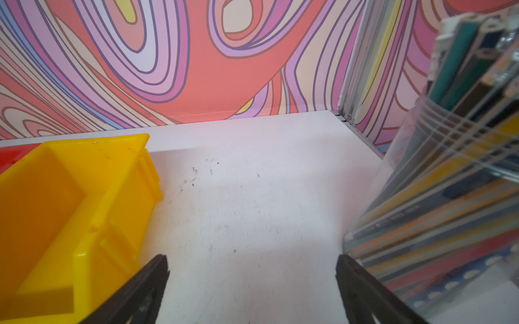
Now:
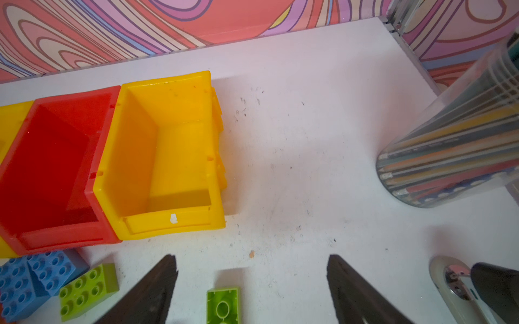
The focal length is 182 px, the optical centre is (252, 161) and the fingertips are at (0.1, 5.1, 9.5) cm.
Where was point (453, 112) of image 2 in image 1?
[401, 170]
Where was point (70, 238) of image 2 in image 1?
out of view
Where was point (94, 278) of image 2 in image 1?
out of view
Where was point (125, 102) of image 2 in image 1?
[33, 158]
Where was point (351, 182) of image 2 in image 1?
[313, 273]
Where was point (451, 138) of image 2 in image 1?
[411, 206]
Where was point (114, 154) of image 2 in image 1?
out of view
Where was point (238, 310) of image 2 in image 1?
out of view
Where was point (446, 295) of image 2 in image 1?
out of view
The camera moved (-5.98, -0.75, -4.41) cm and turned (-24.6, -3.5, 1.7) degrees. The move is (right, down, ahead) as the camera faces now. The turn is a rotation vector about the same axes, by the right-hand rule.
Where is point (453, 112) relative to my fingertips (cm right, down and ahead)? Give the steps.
Match in image 1: (401, 170)
Lens distortion: small, but non-square pixels can throw off triangulation
Depth by eye ~ 14.5 cm
Right of the camera ~ 16.2 cm
Down from the camera ~ -3.7 cm
From the fingertips = (right, down, depth) - fingertips = (16.2, -3.7, 14.5) - (0.1, 5.1, 9.5) = (16.1, -8.8, 5.0) cm
Between the fingers? no
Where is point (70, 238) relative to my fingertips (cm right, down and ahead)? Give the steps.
Match in image 1: out of view, so can't triangulate
Depth by eye ~ 20.7 cm
Right of the camera ~ -20.7 cm
Down from the camera ~ 8.2 cm
From the fingertips = (right, down, depth) - fingertips = (-20.7, 8.2, 20.7) - (0.1, 5.1, 9.5) = (-20.8, 3.1, 11.2) cm
Between the fingers? no
